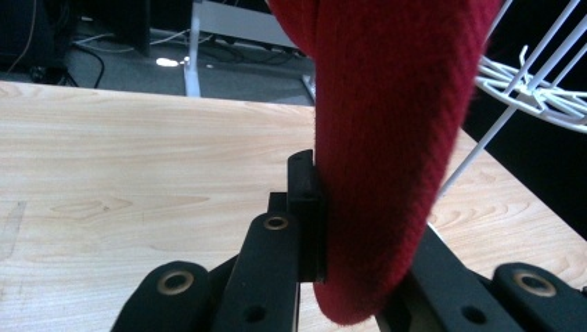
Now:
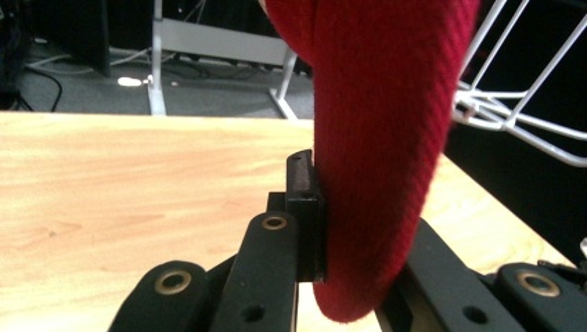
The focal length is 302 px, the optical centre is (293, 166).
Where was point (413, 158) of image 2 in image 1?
on the gripper
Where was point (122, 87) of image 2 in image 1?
[159, 67]
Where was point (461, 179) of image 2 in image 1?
[509, 182]
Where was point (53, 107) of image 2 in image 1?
[96, 83]
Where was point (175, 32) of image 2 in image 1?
[213, 14]
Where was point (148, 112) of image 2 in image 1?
[184, 93]
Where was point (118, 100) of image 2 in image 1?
[155, 80]
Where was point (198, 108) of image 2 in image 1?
[231, 92]
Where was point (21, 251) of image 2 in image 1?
[79, 222]
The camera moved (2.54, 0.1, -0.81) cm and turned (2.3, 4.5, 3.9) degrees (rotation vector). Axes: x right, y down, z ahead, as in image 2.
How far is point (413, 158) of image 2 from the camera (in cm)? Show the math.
Match in image 1: it moves with the camera, so can't triangulate
Depth by eye: about 5.3 cm
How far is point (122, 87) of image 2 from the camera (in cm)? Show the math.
Match in image 1: (159, 67)
Lens distortion: small
With the camera's turn undone = (159, 67) rotated by (-2.3, -4.5, -3.9) degrees = (125, 87)
Shift in x = 125 - 122 = 3 px, too small to triangulate
Depth by eye: about 153.3 cm
